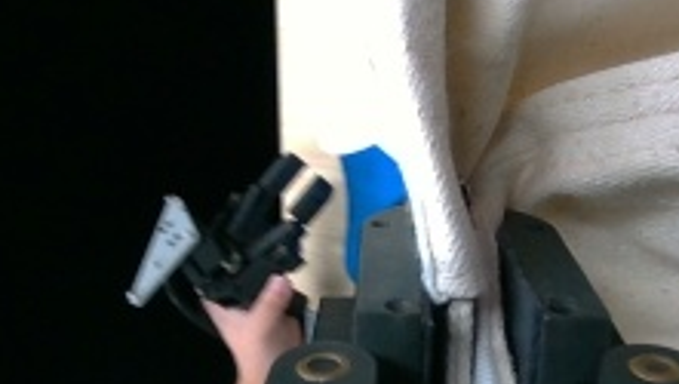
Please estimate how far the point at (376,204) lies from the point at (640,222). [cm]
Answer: 44.3 centimetres
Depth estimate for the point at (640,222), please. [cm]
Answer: 14.9 centimetres
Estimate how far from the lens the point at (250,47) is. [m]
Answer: 1.439 metres
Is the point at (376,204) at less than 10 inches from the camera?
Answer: no
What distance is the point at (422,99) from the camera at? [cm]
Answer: 9.2 centimetres
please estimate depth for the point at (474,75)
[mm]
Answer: 122 millimetres
